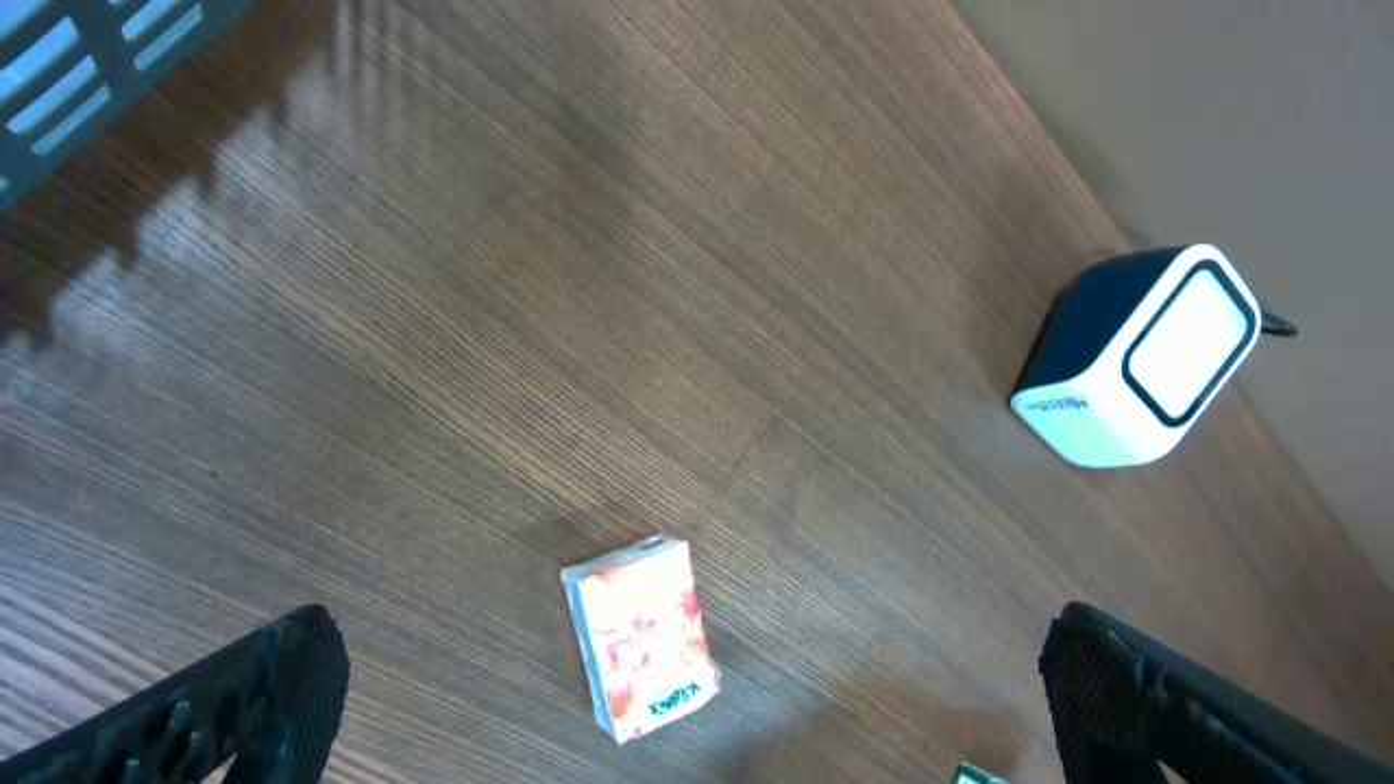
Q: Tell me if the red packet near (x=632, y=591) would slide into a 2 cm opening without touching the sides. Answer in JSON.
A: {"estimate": false}
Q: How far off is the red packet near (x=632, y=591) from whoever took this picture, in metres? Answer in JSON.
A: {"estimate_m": 0.293}
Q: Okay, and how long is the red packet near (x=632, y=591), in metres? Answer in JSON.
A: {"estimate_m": 0.075}
